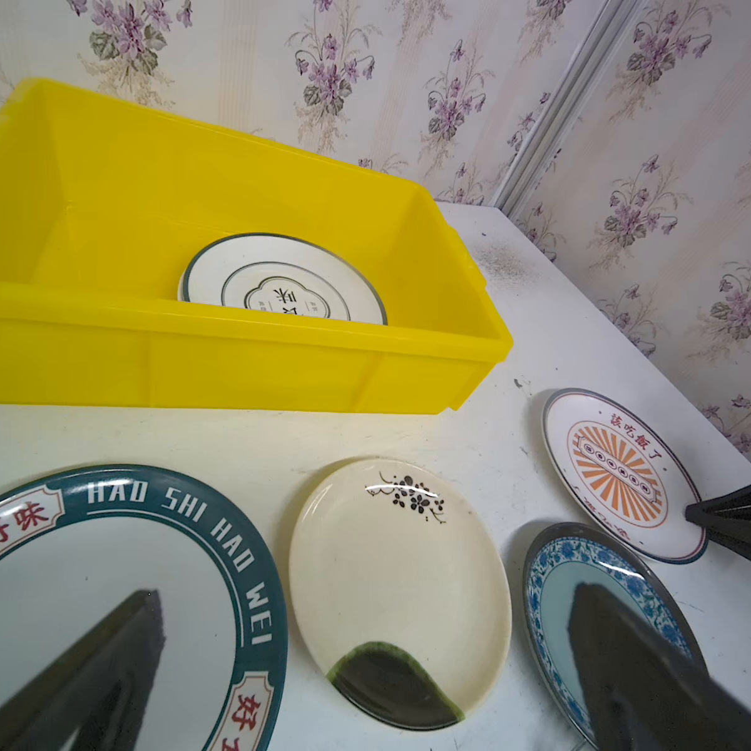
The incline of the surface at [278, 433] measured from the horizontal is 0°.
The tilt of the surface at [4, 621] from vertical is 86°.
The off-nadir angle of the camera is 47°.
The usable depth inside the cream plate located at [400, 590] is 1.6 centimetres.
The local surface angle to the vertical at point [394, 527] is 86°.
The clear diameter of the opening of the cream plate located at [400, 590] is 14.2 centimetres.
